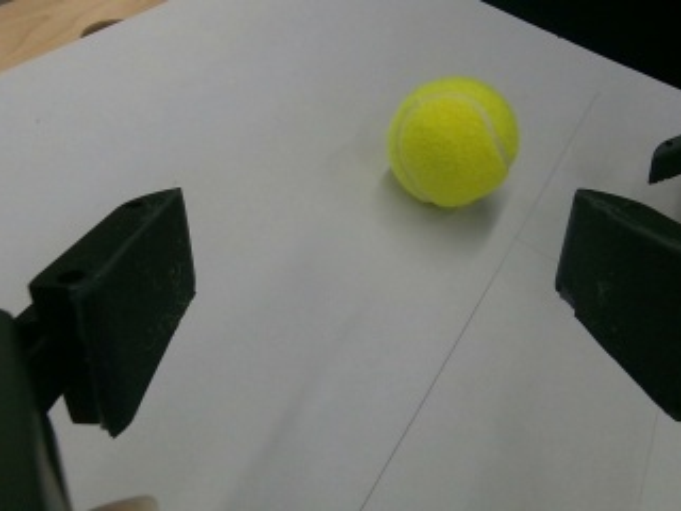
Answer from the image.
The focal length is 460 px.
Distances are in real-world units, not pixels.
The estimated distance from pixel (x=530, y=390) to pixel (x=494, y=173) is 103 millimeters.
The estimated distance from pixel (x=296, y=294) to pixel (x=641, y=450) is 165 millimeters.
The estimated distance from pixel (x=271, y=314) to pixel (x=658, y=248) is 160 millimeters.
